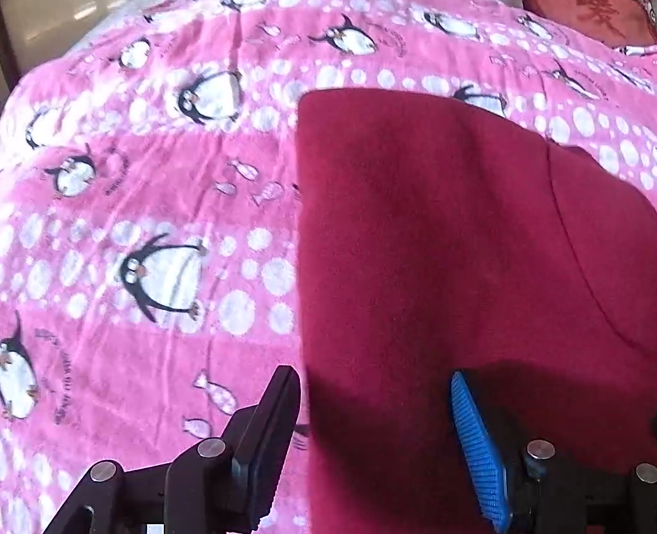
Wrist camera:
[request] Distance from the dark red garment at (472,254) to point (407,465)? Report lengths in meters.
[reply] Around 0.083 m
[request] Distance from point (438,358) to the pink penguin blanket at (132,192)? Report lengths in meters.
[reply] Around 0.203 m
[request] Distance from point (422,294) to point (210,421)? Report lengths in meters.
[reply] Around 0.109 m
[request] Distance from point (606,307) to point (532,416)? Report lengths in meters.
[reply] Around 0.061 m
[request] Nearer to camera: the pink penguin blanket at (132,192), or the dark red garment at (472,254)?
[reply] The dark red garment
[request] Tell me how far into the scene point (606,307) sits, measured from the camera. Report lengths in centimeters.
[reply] Around 12.4 cm
